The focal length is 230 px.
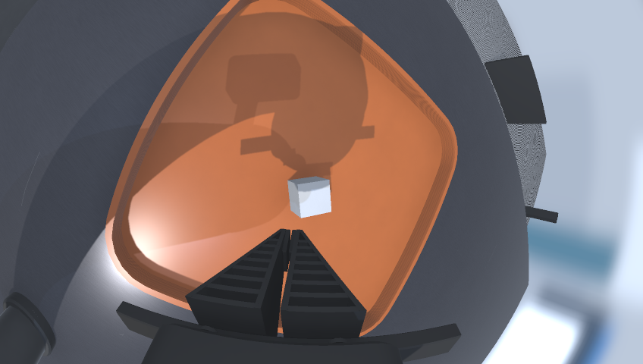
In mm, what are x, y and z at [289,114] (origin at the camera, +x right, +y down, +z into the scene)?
(-29, -60, 200)

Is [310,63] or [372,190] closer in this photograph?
[310,63]

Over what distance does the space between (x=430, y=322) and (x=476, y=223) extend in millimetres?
213

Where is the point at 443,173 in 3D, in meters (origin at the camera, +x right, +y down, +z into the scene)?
(0.165, -0.012, 0.284)

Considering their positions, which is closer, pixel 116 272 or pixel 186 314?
pixel 116 272

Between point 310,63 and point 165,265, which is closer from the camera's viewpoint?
point 165,265

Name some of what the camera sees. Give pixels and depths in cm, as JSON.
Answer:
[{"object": "cube", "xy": [309, 196], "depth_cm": 18.8}, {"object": "tray", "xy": [271, 131], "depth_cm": 19.6}]

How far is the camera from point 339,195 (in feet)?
0.762

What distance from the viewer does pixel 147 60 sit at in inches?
5.57

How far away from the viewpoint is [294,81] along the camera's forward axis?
7.80 inches

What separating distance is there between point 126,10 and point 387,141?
310 mm

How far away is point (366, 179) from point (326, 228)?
0.067 m

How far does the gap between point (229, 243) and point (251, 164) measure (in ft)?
0.239

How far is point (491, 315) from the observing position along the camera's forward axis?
1.861 feet

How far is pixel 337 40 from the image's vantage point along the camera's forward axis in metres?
0.210

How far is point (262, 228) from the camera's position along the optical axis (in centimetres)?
20.3

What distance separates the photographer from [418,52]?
10.35 inches

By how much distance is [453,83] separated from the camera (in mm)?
301
